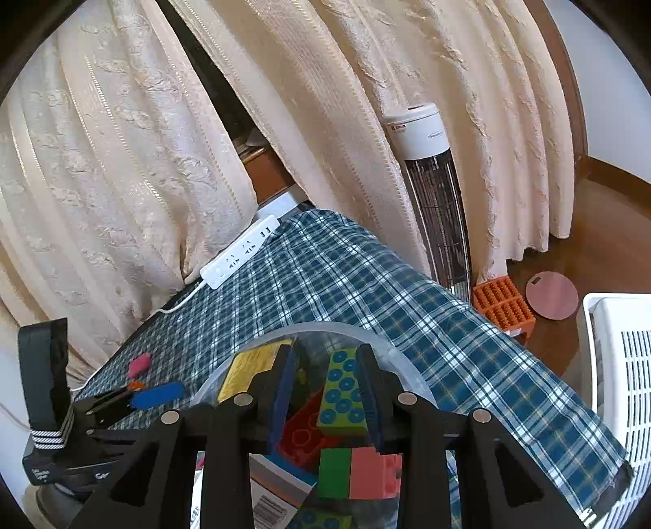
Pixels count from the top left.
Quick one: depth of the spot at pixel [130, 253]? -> 0.390 m.
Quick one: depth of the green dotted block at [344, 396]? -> 0.138 m.
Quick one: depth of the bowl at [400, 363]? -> 0.145 m.
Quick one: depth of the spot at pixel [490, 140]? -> 0.484 m.
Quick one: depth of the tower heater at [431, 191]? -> 0.480 m.
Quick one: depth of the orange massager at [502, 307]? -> 0.773 m.
